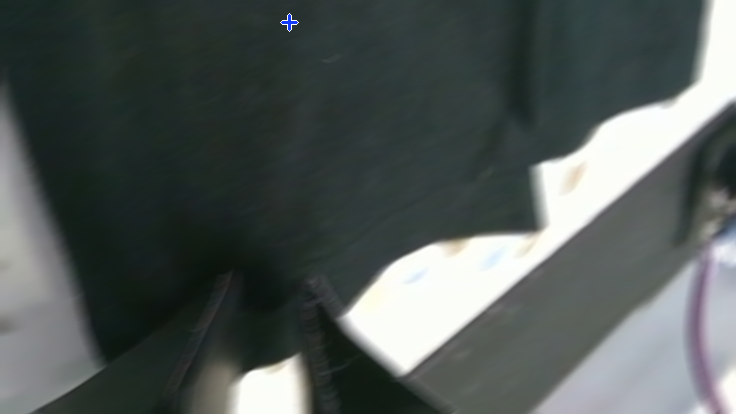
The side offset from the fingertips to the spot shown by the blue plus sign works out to 0.6 centimeters right.
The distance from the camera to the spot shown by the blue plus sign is 13.2 centimeters.
